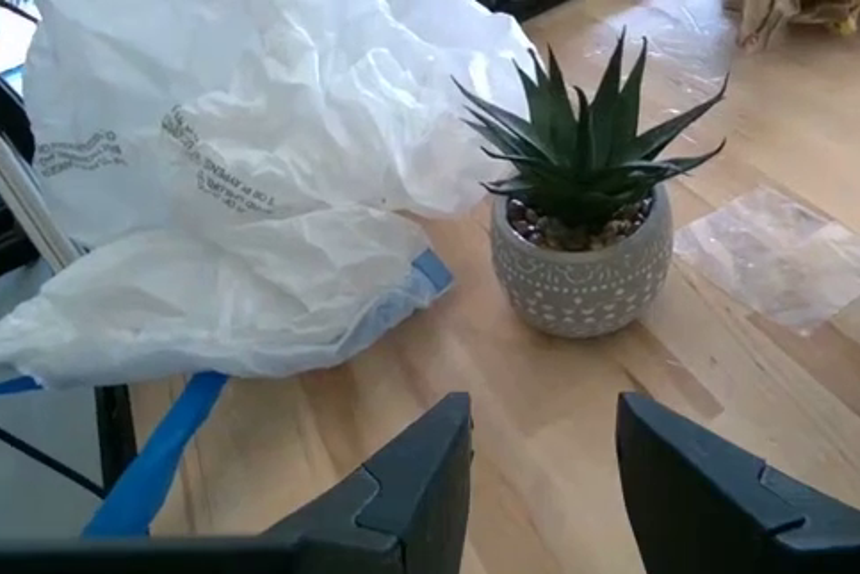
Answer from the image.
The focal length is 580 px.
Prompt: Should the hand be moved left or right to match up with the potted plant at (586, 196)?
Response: right

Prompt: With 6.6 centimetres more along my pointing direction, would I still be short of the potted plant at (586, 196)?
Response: Yes

